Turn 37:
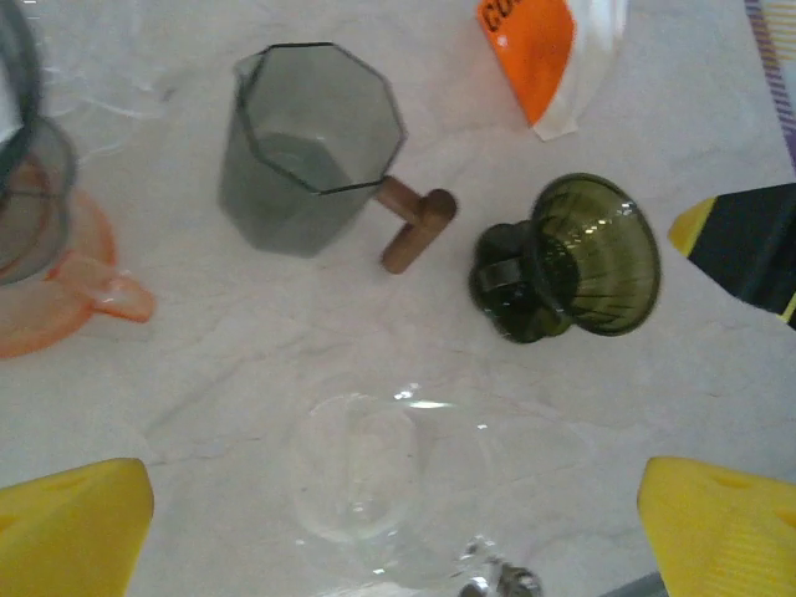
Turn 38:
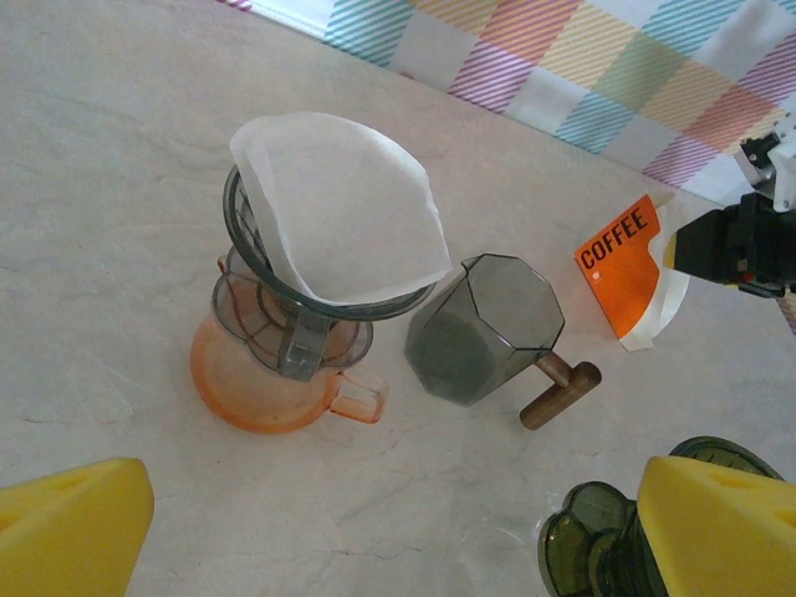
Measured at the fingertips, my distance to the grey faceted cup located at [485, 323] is 24.2 cm.
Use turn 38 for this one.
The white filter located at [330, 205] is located 16.7 cm from the end effector's fingertips.
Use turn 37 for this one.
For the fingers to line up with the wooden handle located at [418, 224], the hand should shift 1.5 cm to the right.
